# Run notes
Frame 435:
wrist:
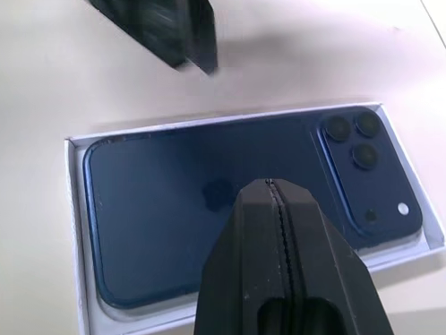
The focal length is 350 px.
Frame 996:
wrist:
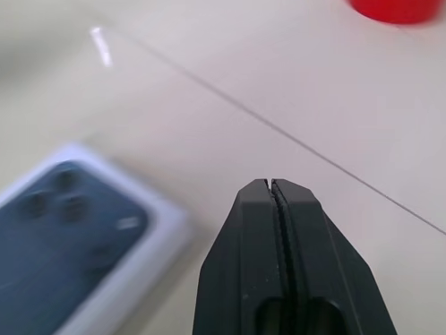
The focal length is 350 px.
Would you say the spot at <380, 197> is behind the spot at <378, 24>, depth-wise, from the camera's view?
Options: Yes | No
No
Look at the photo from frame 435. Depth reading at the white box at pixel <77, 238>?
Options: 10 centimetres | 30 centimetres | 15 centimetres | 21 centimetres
15 centimetres
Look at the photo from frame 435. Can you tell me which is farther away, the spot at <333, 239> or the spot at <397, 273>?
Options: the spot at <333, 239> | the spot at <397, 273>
the spot at <397, 273>
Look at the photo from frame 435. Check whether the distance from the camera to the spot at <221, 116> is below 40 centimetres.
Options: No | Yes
Yes
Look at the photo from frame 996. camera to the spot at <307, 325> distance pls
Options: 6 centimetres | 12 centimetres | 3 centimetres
6 centimetres
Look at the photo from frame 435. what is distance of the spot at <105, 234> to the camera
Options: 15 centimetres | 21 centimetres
15 centimetres
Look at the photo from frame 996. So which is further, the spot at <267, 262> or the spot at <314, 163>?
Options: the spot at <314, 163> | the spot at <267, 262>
the spot at <314, 163>
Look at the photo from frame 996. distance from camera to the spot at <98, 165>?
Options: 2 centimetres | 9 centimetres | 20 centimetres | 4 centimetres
20 centimetres
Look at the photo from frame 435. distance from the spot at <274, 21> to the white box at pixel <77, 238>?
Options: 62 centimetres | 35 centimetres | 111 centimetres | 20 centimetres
20 centimetres
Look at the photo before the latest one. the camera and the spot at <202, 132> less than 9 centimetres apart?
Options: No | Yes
No
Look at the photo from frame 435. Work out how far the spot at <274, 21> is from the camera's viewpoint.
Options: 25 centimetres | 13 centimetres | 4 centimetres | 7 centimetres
25 centimetres
